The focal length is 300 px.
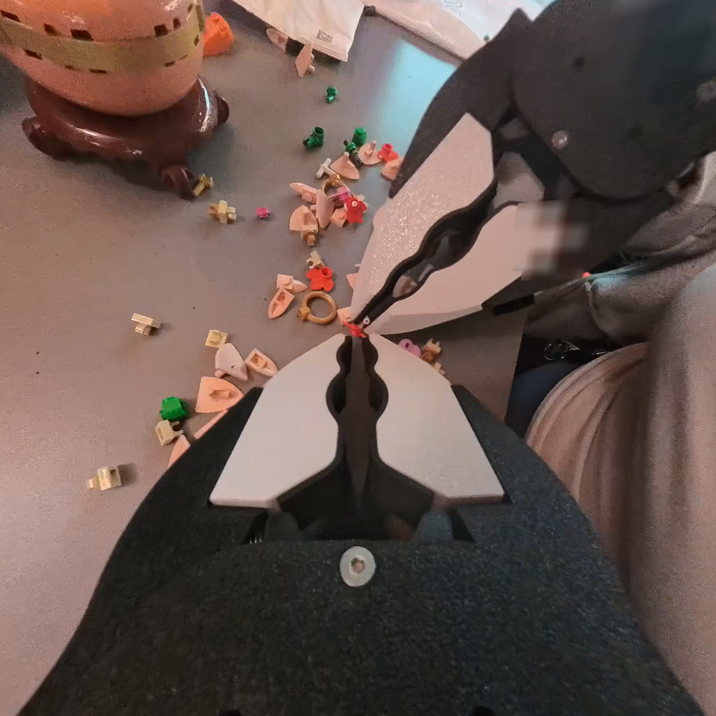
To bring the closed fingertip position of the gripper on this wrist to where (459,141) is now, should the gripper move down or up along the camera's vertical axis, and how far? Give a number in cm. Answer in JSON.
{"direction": "up", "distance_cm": 7.5}

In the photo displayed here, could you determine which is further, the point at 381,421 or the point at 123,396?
the point at 123,396

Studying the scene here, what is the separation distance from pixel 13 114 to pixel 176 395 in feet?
0.558

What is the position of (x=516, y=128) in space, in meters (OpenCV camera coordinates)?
(0.059, -0.086, 0.112)

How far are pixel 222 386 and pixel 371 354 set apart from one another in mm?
70

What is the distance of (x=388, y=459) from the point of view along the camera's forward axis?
0.236 ft

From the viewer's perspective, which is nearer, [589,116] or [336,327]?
[589,116]

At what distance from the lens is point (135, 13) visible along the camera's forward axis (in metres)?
0.103

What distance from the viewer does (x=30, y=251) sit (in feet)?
0.440

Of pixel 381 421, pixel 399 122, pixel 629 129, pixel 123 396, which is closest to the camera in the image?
pixel 381 421

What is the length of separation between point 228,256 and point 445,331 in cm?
12.6

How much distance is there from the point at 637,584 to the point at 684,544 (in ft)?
0.091

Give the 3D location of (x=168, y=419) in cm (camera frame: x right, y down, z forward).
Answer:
(-7.7, 2.5, 12.2)

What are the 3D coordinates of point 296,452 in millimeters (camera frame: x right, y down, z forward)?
(-15, 23, 74)

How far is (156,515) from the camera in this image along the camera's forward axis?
0.061 meters

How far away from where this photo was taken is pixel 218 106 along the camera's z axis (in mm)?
170

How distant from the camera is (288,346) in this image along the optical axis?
150 mm

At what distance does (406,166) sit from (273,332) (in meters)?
0.094

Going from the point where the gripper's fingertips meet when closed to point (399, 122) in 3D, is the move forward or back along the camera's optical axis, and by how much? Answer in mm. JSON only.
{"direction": "forward", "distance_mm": 82}

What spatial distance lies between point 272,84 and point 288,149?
2.30 inches

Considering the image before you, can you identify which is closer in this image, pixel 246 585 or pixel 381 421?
pixel 246 585

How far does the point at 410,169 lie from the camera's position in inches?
4.80

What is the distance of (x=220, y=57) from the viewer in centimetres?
20.1

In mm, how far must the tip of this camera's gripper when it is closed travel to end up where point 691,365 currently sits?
163

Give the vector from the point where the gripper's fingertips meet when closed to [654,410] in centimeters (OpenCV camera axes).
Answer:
(14.8, 3.5, 0.7)

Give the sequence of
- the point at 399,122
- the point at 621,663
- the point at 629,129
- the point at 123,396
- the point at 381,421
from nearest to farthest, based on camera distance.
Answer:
the point at 621,663 → the point at 381,421 → the point at 629,129 → the point at 123,396 → the point at 399,122

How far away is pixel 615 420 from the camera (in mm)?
183
